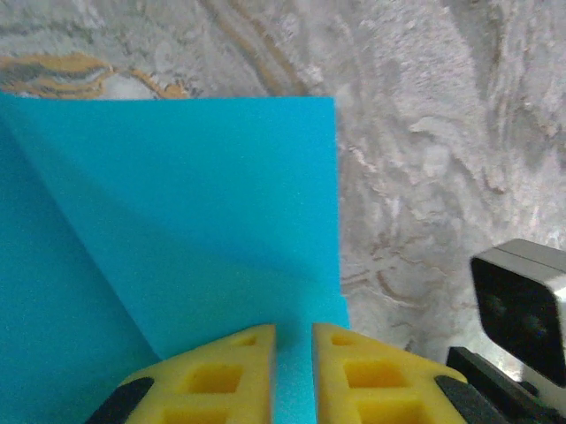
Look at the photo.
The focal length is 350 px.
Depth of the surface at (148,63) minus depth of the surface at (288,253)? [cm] -2.8 centimetres
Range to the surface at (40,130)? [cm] 6.3 centimetres
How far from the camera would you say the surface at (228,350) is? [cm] 7.4 centimetres
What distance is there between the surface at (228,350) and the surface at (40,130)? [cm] 5.6 centimetres
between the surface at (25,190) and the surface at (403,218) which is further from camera The surface at (403,218)
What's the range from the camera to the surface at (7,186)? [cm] 6.1 centimetres
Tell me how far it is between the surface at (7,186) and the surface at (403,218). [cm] 13.1 centimetres
